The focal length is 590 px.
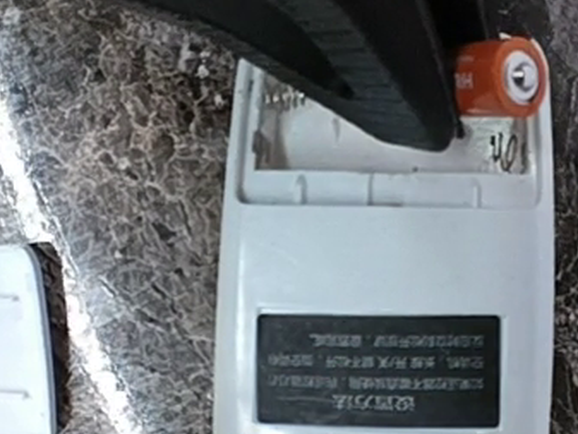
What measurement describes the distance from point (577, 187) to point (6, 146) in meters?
0.139

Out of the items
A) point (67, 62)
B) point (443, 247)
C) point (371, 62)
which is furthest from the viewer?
point (67, 62)

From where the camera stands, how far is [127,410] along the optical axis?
5.21 inches

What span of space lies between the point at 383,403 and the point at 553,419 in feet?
0.254

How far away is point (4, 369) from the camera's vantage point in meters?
0.129

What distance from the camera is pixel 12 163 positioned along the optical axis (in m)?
0.130

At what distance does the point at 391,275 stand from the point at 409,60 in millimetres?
36

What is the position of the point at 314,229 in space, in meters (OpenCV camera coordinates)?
(0.004, 0.002, 0.091)

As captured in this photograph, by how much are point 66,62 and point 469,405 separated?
113mm

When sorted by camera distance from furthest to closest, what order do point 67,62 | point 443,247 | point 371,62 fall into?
point 67,62 → point 443,247 → point 371,62

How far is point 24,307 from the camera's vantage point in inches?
5.03

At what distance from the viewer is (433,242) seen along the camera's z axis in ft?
0.284

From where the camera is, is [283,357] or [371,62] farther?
[283,357]

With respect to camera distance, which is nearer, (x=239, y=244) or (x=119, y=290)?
(x=239, y=244)

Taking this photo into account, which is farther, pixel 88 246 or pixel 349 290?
pixel 88 246

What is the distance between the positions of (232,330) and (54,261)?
6.2 cm

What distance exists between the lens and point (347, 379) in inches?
3.36

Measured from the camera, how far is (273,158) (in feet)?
0.322

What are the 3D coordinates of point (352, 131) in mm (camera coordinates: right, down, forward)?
(10, -14, 96)

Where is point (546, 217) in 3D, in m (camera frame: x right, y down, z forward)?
(0.040, 0.000, 0.085)

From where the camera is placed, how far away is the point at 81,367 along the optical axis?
13.2cm

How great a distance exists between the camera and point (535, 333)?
81 millimetres

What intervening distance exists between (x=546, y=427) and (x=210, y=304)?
0.078 m
